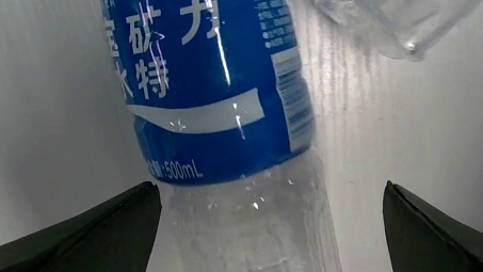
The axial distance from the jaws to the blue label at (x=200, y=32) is 0.020 metres.
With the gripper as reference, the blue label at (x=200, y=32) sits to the left.
